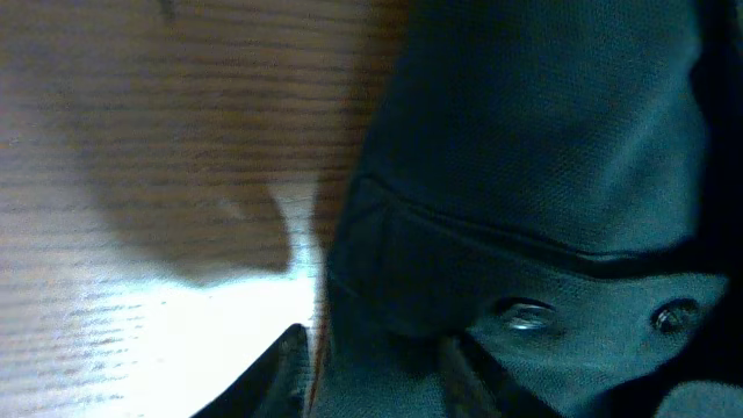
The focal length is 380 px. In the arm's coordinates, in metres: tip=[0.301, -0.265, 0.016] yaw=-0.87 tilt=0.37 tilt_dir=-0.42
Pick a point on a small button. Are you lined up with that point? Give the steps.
Small button: pixel (675, 318)
Where the gripper would land: (366, 335)
Offset right in the picture ≈ 0.083 m
Offset up in the picture ≈ 0.001 m
Picture right, in the arm's axes = (cos(yaw), sin(yaw)) = (cos(-0.87), sin(-0.87)) = (0.645, -0.764)
Picture up, in the arm's axes = (-sin(yaw), cos(yaw)) = (0.764, 0.645)
Move = offset right × picture right + offset up × picture up = 0.083 × (0.645, -0.764) + 0.001 × (0.764, 0.645) = (0.054, -0.063) m
Goal = tip + move = (0.301, -0.265) + (0.054, -0.063) = (0.355, -0.328) m
Length of the move = √(0.054² + (-0.063)²) = 0.083 m
Lined up (within 0.02 m)? 0.083 ≥ 0.02, so no
